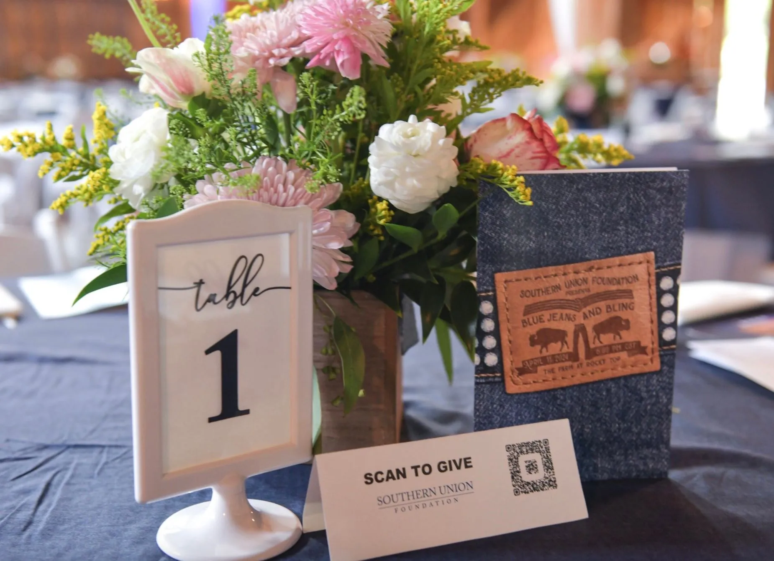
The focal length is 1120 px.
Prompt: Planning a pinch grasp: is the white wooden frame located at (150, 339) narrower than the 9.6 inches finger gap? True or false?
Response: True.

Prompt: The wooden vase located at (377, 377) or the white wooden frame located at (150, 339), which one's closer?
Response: The white wooden frame.

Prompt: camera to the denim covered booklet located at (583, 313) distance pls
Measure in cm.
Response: Roughly 79.0 centimetres.

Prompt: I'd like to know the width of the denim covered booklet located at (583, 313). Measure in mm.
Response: Roughly 139 millimetres.

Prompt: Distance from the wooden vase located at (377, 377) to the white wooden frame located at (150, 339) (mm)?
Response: Roughly 205 millimetres.

